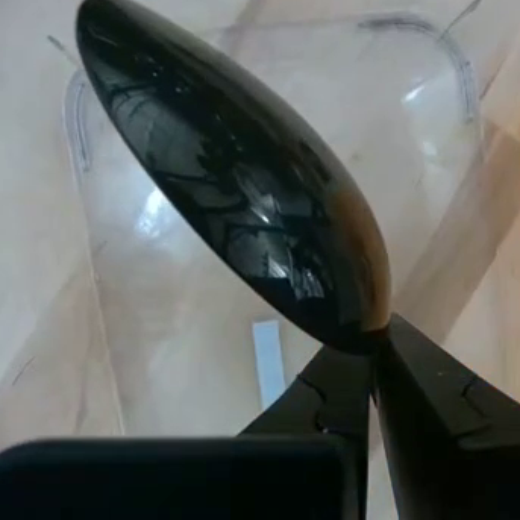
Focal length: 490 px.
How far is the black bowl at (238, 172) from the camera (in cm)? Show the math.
Real size: about 2.5 cm
Edge pixels: (182, 214), (294, 113)
Size in the image = sqrt((294 - 182)^2 + (214 - 113)^2) = 151 px
Depth = focal length * real size / size in the image = 490 * 2.5 / 151 = 8.1 cm
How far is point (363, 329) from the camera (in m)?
0.087
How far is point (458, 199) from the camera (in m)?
0.190
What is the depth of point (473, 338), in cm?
19.6
